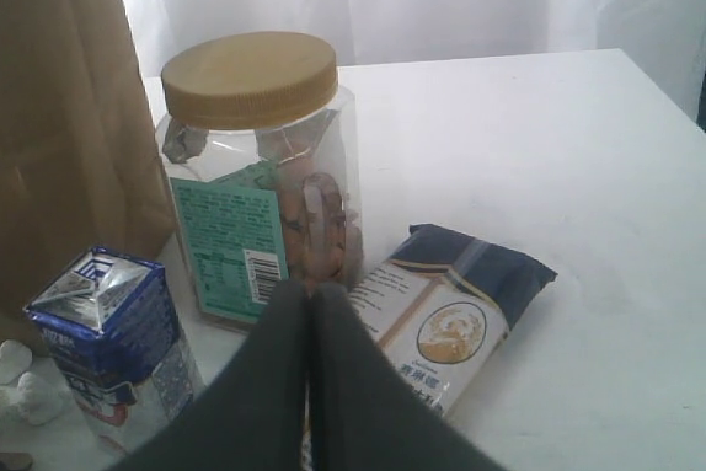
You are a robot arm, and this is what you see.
Q1. For pointing straight at the carton near (111, 333), is the needed shift up or down in the camera frame?
A1. Move the hand down.

Q2. How far ahead of your fingertips is the carton near (111, 333), counting only the way the gripper faces?
A2. Still 11.4 cm.

Q3. How far am I from the jar near (256, 166), measured at the fingertips?
A3. The jar near (256, 166) is 20.5 cm away.

Q4. Is the gripper currently to the right of the carton near (111, 333), so that it must move left?
A4. yes

